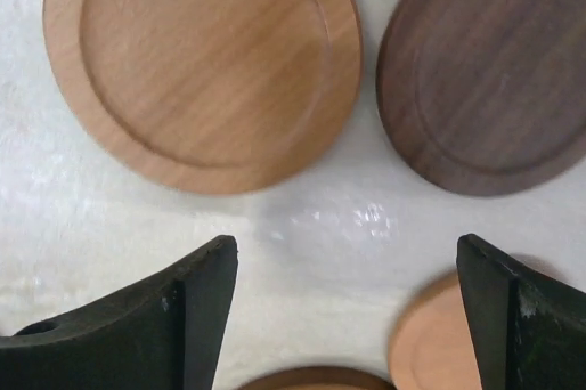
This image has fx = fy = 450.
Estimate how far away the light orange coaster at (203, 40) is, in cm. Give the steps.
Real span ≈ 9.1 cm
Opposite edges: (49, 54), (360, 54)
Apparent span = 360 - 49 = 311 px
Distance = focal length × real span / apparent span = 450 × 9.1 / 311 = 13.2 cm
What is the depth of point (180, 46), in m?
0.128
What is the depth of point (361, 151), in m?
0.155
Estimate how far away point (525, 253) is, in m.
0.187
